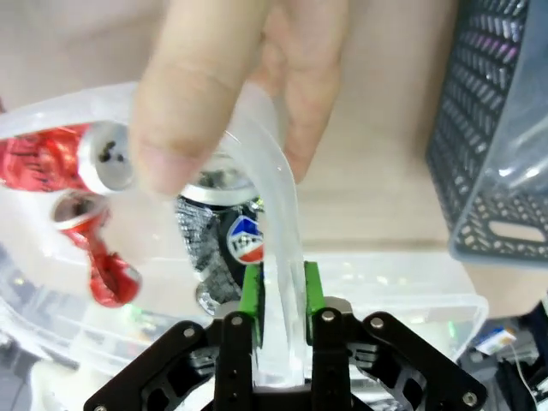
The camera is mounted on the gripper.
Input: Is the gap between the camera and point column 413, row 342 smaller than 0.07 metres?
Output: No
Input: Is the gap between the camera and point column 497, row 83 smaller than 0.3 metres?
Output: Yes
Input: Is the gap between the camera and point column 449, row 294 smaller than 0.2 metres?
Output: No
Input: Is the gap between the camera and point column 343, row 188 smaller than 0.66 metres?
Output: Yes
Input: Is the gap between the camera and point column 435, row 134 smaller than 0.1 metres?
Output: No
Input: Is the gap between the camera and point column 435, row 155 smaller than 0.5 metres?
Output: Yes
Input: Point column 408, row 48 — depth?
Output: Roughly 0.239 metres
